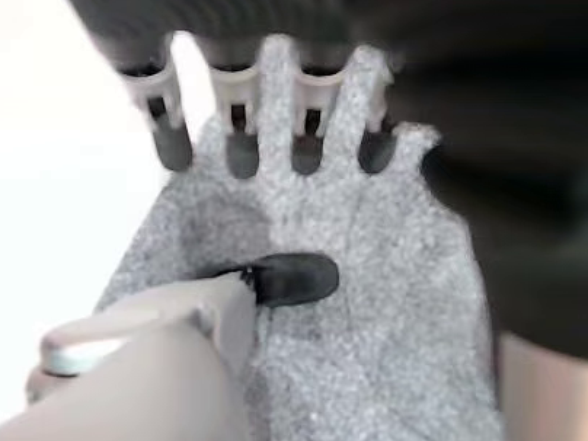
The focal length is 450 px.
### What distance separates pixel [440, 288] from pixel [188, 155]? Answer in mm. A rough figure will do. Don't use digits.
Five hundred millimetres

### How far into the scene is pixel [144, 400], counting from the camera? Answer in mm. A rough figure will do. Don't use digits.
One hundred fifty-four millimetres

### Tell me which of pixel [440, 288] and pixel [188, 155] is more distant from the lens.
Pixel [440, 288]

